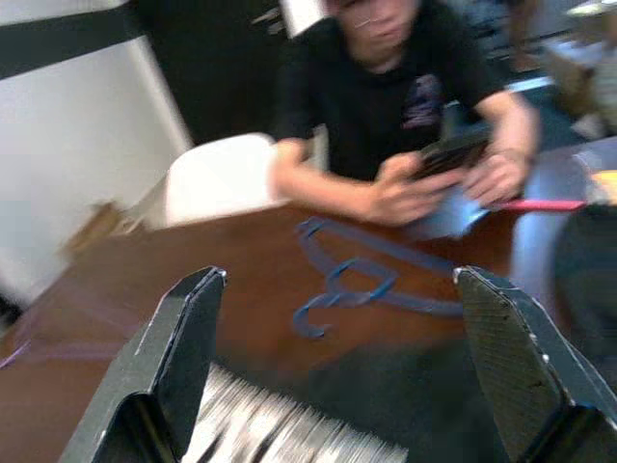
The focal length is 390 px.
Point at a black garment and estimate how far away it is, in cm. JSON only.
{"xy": [378, 116], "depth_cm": 82.2}
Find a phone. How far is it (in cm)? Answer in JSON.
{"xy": [461, 151], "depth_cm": 44.6}
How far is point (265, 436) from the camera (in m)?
0.24
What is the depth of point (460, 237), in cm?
54.0
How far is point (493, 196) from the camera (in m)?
0.50
